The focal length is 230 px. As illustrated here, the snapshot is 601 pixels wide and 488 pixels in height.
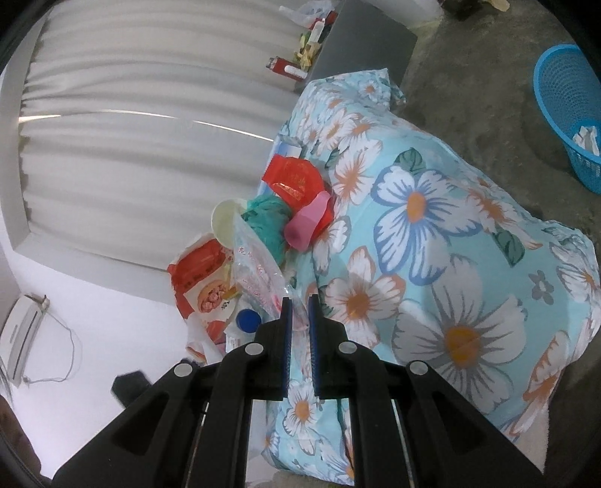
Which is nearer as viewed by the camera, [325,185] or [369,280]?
[369,280]

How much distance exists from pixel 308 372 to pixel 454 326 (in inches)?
4.99

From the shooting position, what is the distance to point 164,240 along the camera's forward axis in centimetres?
135.4

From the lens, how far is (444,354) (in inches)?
2.94

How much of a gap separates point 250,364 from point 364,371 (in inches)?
1.58

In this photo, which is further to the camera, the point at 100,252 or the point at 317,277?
the point at 100,252

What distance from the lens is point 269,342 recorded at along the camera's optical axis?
0.09 m

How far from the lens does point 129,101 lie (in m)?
0.80

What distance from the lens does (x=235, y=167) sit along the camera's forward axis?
3.958 feet

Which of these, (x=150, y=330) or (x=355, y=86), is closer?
(x=355, y=86)

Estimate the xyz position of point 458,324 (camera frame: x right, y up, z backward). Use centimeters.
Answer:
(6.5, -3.1, -7.3)

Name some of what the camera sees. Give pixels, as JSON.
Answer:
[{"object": "clear plastic bag", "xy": [259, 274]}]

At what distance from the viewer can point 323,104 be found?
0.28 metres

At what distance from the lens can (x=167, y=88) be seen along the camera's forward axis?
32.55 inches

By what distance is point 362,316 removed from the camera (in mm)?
130

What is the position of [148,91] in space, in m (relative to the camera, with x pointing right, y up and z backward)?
(-0.776, 0.817, -0.801)

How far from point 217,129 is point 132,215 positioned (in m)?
0.79

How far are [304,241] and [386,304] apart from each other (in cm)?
11.3
